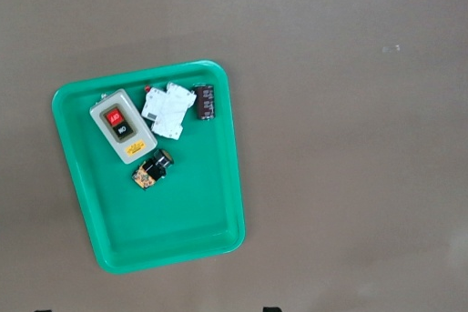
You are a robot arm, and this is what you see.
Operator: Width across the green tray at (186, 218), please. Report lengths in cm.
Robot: Around 26.6 cm, I'd say.
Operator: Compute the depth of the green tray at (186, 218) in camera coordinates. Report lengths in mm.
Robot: It's 629 mm away.
